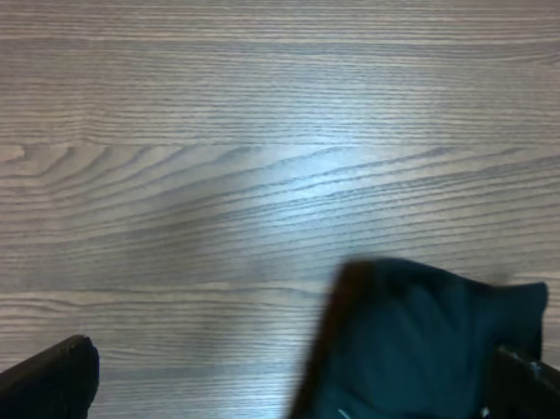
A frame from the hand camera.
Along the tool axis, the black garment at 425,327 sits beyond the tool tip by 8 in.
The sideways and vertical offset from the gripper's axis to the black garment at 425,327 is 5 in right and 7 in down.
